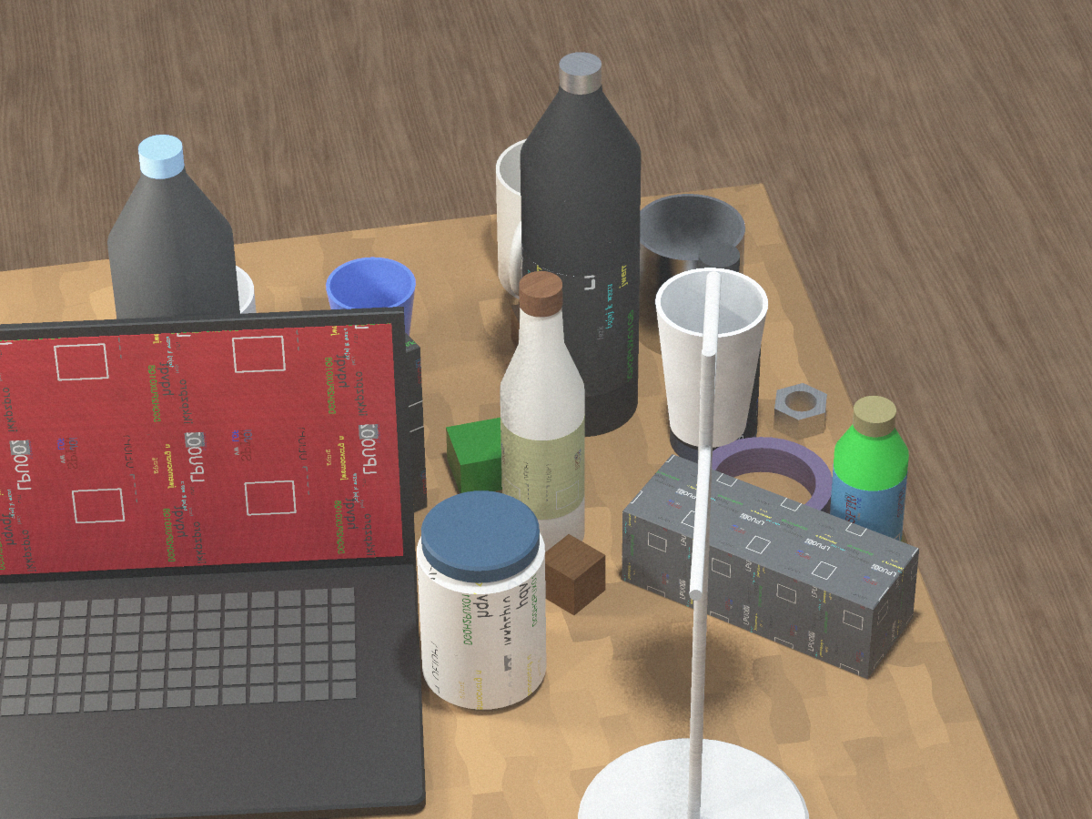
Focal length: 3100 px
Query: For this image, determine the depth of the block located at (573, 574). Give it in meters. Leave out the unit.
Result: 2.20
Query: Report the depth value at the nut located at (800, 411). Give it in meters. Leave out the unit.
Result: 2.36
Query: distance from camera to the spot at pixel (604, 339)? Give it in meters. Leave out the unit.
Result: 2.31
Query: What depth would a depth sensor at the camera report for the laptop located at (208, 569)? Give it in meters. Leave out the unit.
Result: 2.23
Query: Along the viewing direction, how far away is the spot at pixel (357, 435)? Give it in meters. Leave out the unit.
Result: 2.18
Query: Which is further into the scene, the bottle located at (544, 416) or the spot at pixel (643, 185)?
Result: spot at pixel (643, 185)
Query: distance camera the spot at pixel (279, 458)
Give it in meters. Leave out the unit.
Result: 2.18
